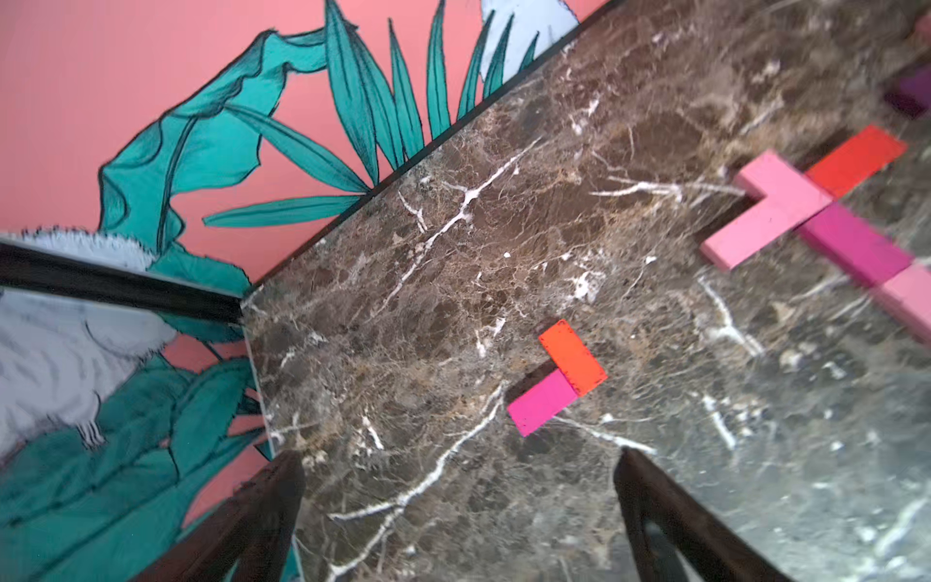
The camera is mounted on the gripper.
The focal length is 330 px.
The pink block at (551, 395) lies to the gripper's right.
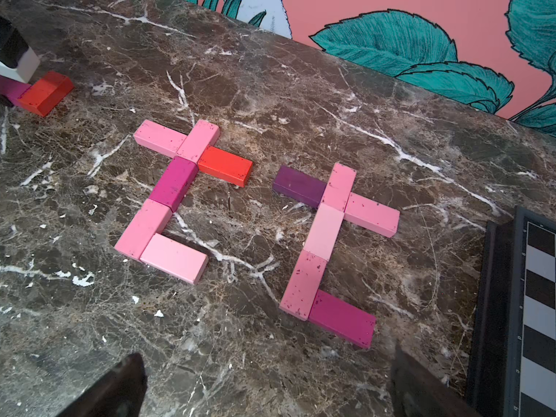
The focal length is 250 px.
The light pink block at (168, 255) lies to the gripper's left.
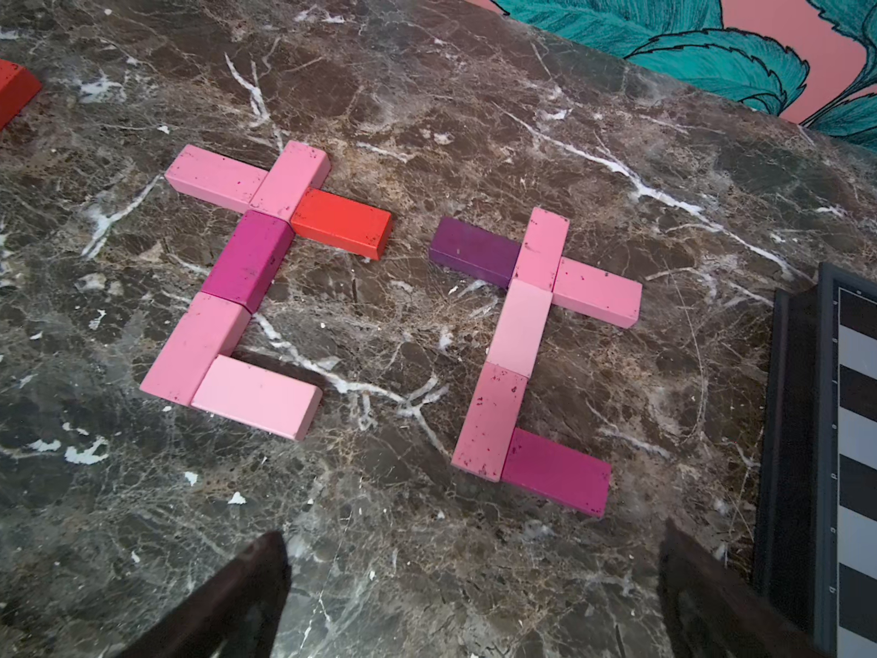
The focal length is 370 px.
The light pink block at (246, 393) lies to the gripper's left.
